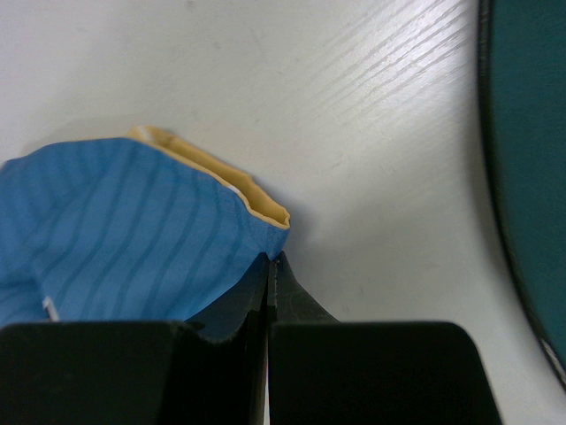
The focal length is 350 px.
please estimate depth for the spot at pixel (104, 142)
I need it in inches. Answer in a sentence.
The camera sees the spot at pixel (104, 142) at a depth of 7.1 inches.
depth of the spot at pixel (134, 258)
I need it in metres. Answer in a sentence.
The range from the camera to the spot at pixel (134, 258) is 0.186 metres.
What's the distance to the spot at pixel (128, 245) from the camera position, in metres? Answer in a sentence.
From where the picture was taken, the spot at pixel (128, 245) is about 0.187 metres away.
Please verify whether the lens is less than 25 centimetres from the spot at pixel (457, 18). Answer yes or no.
Yes.
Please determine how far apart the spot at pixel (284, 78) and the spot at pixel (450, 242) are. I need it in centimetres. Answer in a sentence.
Measured in 3D, the distance from the spot at pixel (284, 78) to the spot at pixel (450, 242) is 10.2 centimetres.
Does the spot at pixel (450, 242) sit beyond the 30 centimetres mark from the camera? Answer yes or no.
No.
